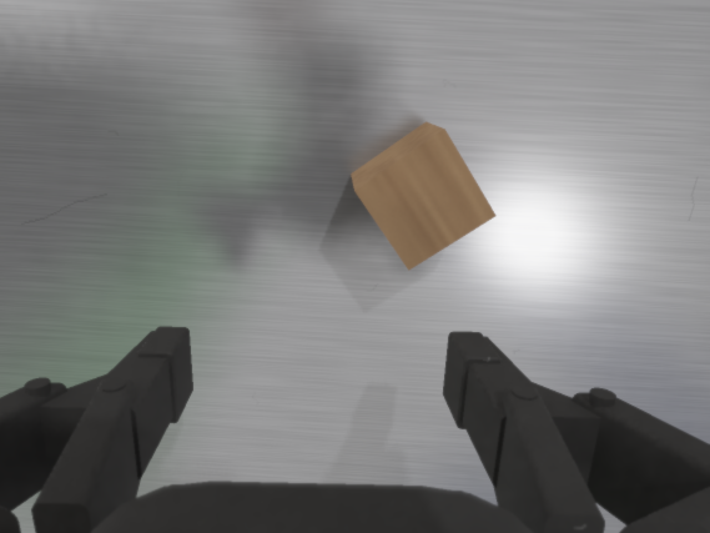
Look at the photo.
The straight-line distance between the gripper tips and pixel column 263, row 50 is 9.4 cm.
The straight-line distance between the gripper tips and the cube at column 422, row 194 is 5.3 cm.
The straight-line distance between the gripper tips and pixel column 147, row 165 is 8.7 cm.
